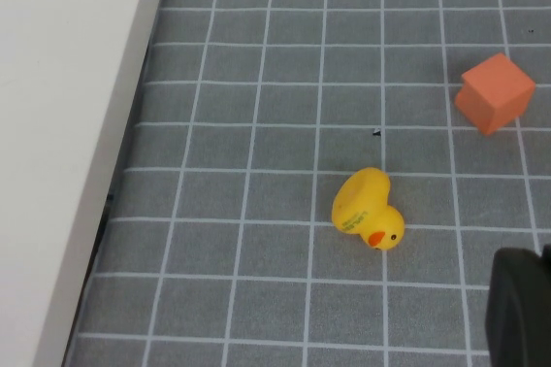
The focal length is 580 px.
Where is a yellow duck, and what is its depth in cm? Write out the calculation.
Pixel: (369, 210)
Endpoints: (339, 189), (405, 223)
Span in pixels = sqrt((405 - 339)**2 + (223 - 189)**2) = 74 px
Actual span ~ 4.8 cm
Depth = focal length * actual span / span in pixels = 580 * 4.8 / 74 = 37.6 cm
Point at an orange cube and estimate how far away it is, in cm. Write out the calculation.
Pixel: (496, 91)
Endpoints: (467, 119), (518, 68)
Span in pixels = sqrt((518 - 467)**2 + (119 - 68)**2) = 72 px
Actual span ~ 5.1 cm
Depth = focal length * actual span / span in pixels = 580 * 5.1 / 72 = 41.1 cm
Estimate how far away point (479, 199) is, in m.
0.41
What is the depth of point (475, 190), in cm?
41.3
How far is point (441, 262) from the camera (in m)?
0.39
